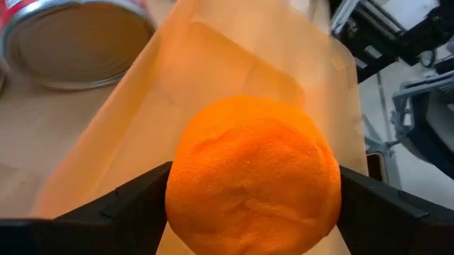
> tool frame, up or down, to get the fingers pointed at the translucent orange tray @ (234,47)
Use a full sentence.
In gripper coordinates, pointing straight at the translucent orange tray @ (234,47) requires the gripper to move up.
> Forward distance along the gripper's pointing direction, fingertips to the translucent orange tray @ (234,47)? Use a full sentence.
Along where the gripper points, the separation between its tips and the translucent orange tray @ (234,47) is 192 mm.
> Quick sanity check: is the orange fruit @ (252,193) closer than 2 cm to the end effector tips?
No
